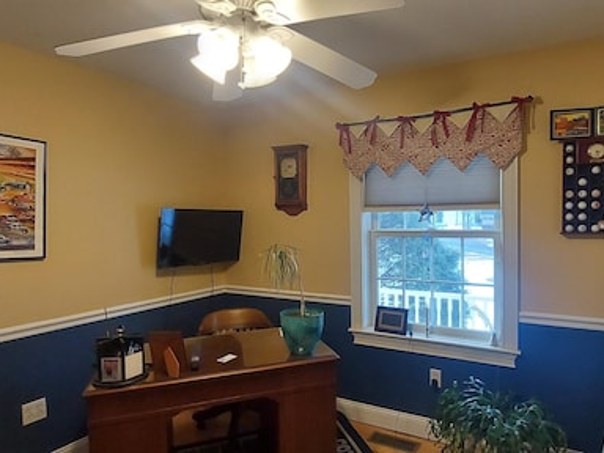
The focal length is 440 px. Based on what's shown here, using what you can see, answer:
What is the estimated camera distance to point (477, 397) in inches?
90.9

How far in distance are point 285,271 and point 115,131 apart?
154 cm

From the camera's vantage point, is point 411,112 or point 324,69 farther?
point 411,112

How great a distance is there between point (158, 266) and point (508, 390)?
252cm

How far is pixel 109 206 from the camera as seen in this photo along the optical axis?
3093 millimetres

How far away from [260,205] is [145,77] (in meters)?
1.22

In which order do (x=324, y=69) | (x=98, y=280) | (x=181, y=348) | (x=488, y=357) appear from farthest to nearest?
(x=98, y=280) > (x=488, y=357) > (x=181, y=348) > (x=324, y=69)

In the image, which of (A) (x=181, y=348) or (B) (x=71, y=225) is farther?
(B) (x=71, y=225)

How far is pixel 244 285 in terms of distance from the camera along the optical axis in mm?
3757

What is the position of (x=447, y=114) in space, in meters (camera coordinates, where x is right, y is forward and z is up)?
(0.93, 2.68, 0.72)

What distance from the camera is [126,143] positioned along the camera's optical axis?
320 cm

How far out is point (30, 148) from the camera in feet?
8.83

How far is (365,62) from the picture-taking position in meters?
2.74

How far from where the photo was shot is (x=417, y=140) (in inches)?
110

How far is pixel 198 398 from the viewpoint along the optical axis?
2105 millimetres

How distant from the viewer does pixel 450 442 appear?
2168mm

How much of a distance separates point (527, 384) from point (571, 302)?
560mm

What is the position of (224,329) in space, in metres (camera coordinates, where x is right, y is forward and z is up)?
(-0.53, 3.14, -0.72)

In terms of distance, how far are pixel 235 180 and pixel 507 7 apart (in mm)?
2465

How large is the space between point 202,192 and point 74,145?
3.31 ft

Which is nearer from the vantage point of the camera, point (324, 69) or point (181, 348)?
point (324, 69)

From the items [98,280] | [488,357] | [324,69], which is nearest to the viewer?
[324,69]

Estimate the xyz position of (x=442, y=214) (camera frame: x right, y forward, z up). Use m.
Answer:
(0.95, 2.81, 0.08)
